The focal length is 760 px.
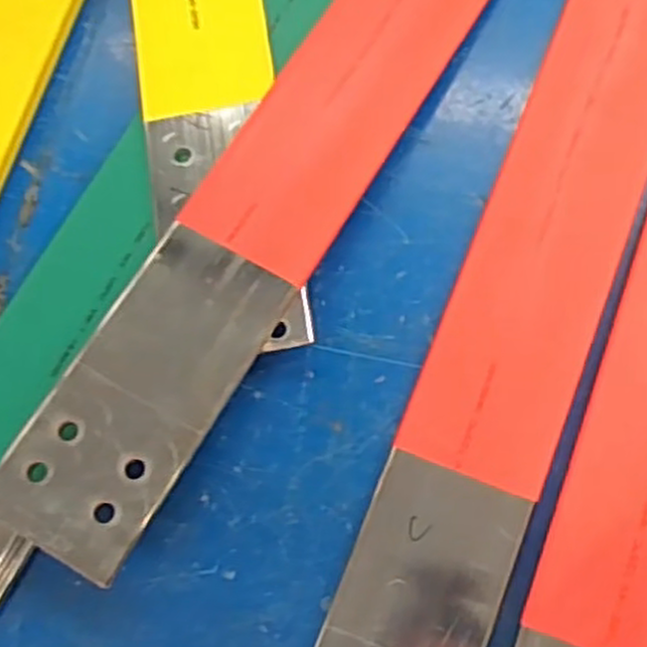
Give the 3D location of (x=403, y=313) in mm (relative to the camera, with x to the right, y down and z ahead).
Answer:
(57, -6, 528)

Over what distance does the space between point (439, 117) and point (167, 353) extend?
0.266 meters

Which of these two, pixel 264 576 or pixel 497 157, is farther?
pixel 497 157

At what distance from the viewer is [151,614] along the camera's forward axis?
18.93 inches

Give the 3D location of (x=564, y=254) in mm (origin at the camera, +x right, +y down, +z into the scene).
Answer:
(167, -46, 518)

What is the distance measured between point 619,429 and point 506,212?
0.170 m

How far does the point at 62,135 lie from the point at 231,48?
14.8 cm

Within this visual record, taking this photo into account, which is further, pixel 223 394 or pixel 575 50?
pixel 575 50

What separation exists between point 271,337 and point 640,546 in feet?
0.865

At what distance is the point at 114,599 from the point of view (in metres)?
0.481

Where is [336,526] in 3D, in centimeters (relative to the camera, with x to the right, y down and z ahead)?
(1.0, 13.2, 48.4)

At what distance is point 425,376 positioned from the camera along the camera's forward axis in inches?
19.80

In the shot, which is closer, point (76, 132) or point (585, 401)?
point (585, 401)

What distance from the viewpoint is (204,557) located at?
0.490 m

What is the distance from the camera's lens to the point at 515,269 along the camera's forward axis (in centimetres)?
51.8

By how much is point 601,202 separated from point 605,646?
293 mm

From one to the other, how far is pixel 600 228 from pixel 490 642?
0.285 m

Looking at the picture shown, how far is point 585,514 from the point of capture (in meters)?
0.452

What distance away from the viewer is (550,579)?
1.456 feet

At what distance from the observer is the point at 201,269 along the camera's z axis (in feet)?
1.678

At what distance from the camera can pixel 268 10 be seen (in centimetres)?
60.2
